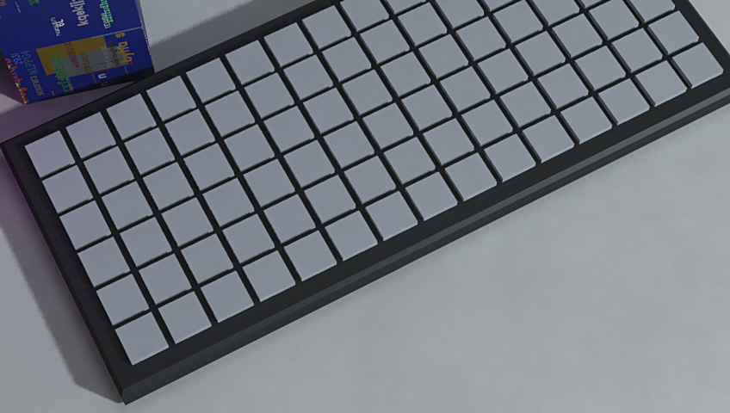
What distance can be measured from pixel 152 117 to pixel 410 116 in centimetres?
11.1

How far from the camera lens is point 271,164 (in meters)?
0.619

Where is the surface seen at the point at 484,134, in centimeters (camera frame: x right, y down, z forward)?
(5.1, -3.1, 62.4)

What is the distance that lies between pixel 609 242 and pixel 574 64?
0.081m

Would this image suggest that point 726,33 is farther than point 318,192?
Yes

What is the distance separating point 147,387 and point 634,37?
25.9 cm

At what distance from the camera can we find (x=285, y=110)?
0.634 m

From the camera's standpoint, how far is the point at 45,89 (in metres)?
0.645

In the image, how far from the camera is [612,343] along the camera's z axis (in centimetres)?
60.0

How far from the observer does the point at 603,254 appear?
61.7cm

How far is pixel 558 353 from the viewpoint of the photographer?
598 mm

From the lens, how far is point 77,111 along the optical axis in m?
0.635

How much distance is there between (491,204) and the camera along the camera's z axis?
0.613 m

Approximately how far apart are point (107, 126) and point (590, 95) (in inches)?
8.24

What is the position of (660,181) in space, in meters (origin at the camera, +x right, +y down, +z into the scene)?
(0.128, -0.011, 0.632)

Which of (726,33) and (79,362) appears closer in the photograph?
(79,362)

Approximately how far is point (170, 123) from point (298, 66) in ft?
0.201

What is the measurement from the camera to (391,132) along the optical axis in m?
0.625

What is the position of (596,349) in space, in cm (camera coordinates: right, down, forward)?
(9.5, 5.9, 59.9)

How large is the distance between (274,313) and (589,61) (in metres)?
0.178
